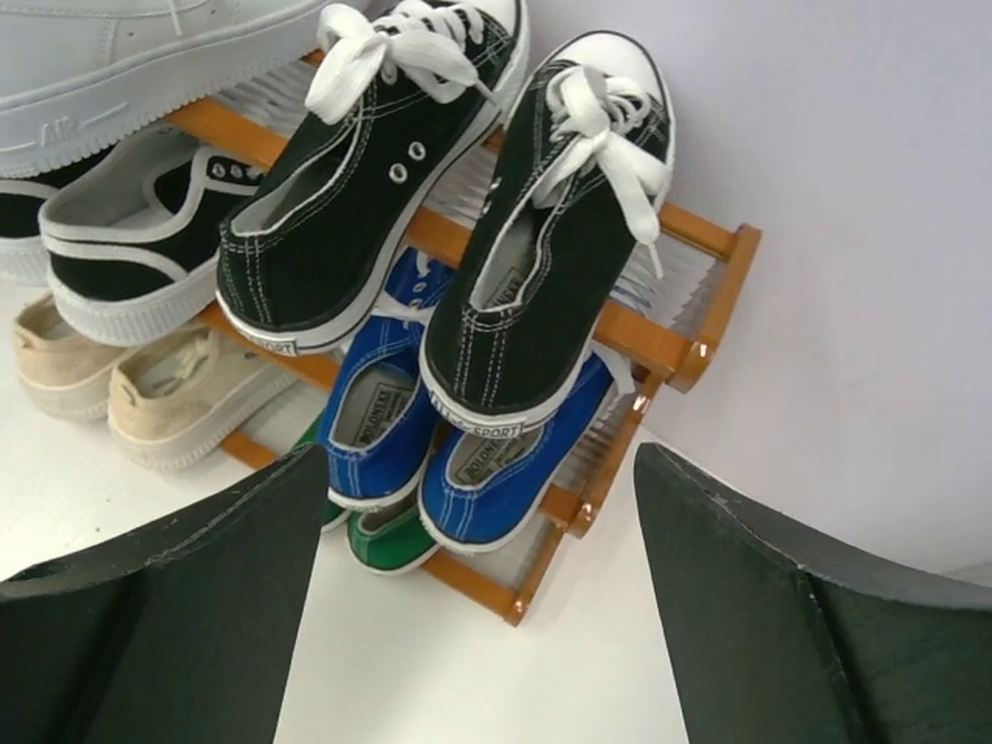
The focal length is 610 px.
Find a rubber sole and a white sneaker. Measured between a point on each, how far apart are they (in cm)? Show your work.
Rubber sole: pixel (90, 112), depth: about 28.3 cm
White sneaker: pixel (90, 68), depth: about 27.1 cm
Offset across the image: about 1.6 cm
Depth offset = 28.3 - 27.1 = 1.2 cm
Distance = sqrt(offset across the image^2 + depth offset^2) = sqrt(1.6^2 + 1.2^2) = 2.0 cm
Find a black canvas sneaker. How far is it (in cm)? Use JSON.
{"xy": [583, 169], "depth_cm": 24.0}
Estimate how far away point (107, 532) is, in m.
0.48
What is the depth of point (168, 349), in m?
0.47
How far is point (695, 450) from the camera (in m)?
0.58
